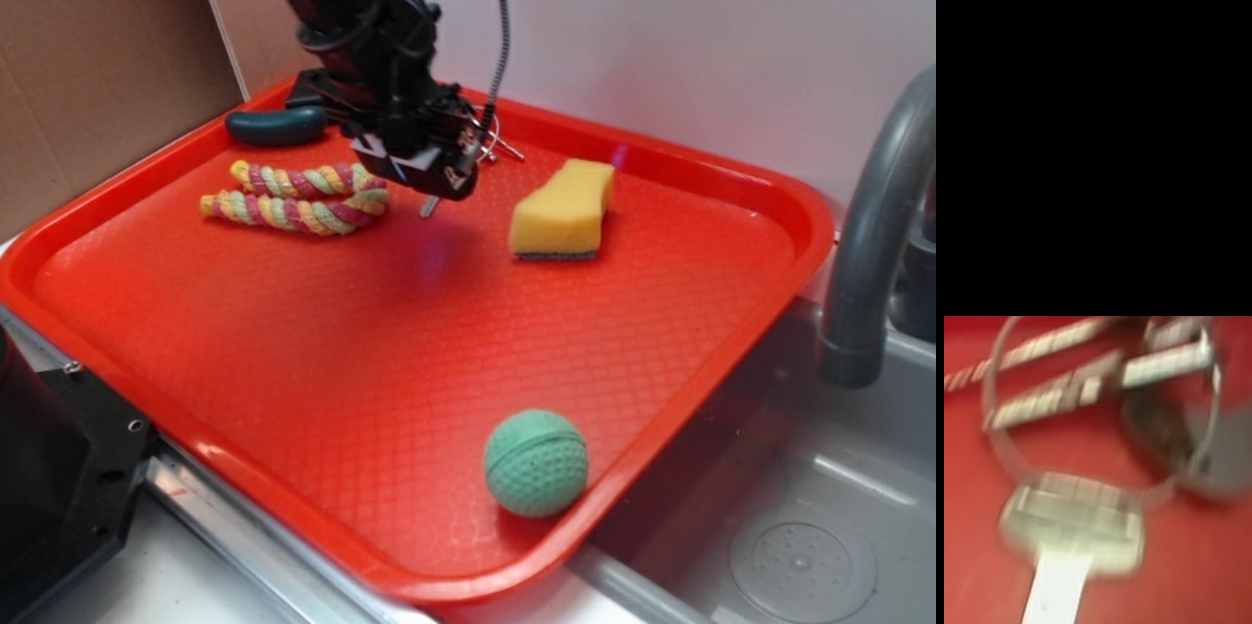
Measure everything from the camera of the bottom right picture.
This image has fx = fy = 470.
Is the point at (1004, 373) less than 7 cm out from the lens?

no

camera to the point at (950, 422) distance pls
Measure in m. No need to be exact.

0.11 m

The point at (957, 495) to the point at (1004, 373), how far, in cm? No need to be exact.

3 cm

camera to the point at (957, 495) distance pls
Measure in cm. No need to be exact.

11 cm

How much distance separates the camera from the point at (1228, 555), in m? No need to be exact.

0.11 m

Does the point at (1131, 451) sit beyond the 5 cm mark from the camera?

yes

